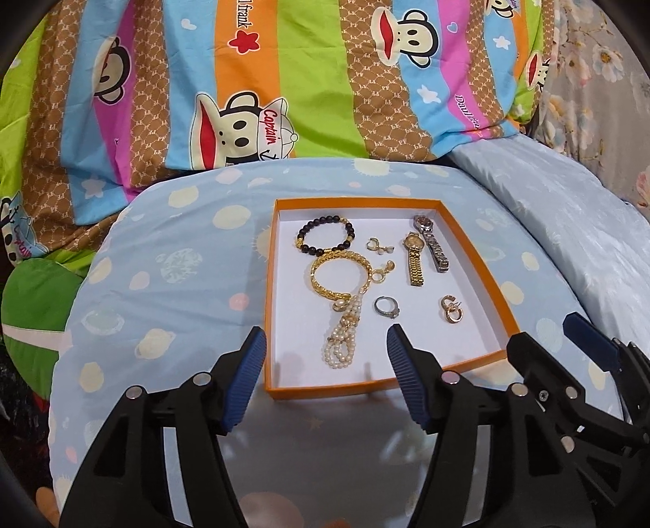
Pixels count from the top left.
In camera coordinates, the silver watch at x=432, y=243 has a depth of 26.9 centimetres.
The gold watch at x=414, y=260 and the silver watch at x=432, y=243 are 3.9 centimetres apart.
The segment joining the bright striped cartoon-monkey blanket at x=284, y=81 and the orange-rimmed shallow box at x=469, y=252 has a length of 45.3 centimetres.
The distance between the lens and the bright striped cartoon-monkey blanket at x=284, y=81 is 40.0 centimetres.
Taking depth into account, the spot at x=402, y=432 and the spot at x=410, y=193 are 31.8 centimetres apart.
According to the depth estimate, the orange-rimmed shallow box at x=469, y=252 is 23.9 centimetres from the camera.
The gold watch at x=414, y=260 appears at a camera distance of 25.2 centimetres.
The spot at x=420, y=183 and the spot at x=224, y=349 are 37.2 centimetres apart.
